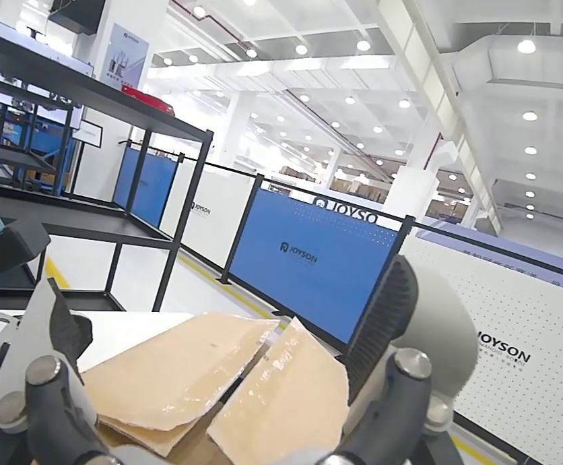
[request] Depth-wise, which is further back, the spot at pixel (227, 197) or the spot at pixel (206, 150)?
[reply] the spot at pixel (227, 197)
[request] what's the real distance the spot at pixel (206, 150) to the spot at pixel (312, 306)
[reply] 6.9 feet
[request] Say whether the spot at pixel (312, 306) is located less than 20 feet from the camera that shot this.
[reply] yes
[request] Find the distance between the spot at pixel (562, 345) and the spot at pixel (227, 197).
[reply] 9.2 feet
